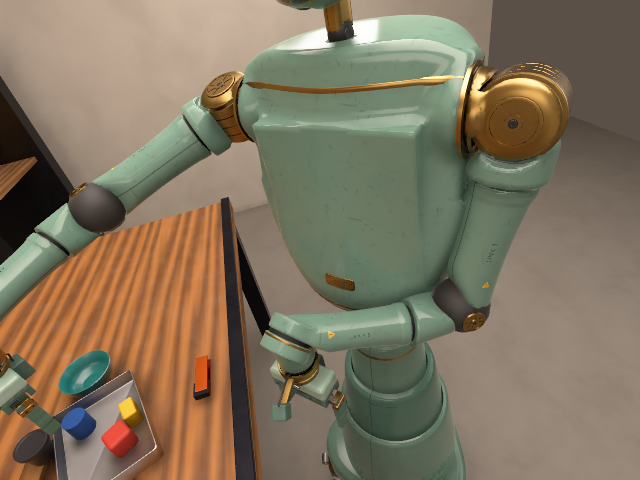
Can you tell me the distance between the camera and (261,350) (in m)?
1.995

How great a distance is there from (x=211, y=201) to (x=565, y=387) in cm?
260.3

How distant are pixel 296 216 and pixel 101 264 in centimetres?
102.4

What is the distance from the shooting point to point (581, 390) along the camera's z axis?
153.8 centimetres

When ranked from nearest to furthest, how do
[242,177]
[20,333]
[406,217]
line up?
[406,217]
[20,333]
[242,177]

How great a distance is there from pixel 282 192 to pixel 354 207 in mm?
149

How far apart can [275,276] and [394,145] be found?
2020 mm

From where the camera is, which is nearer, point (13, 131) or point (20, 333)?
point (20, 333)

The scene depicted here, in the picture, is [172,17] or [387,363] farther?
[172,17]

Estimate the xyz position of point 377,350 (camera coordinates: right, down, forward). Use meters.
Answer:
(0.133, 0.256, 0.872)

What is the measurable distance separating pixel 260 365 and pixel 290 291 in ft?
1.708

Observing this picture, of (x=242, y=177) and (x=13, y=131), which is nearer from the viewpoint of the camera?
(x=13, y=131)

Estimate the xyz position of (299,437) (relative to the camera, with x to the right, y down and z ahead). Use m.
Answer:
(-0.087, 0.836, 1.596)

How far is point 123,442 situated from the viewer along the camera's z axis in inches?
29.88

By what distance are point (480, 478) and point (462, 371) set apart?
1.425ft

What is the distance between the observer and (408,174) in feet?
1.683

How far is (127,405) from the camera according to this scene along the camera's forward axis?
81.9cm

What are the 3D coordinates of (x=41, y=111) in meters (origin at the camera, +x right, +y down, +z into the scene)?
(-1.807, -0.834, 2.448)

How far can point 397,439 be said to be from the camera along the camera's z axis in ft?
3.307

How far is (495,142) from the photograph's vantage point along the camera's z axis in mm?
449

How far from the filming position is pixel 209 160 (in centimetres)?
288.8

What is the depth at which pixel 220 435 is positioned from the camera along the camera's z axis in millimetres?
774

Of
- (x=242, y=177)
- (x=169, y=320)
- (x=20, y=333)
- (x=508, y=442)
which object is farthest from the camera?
(x=242, y=177)
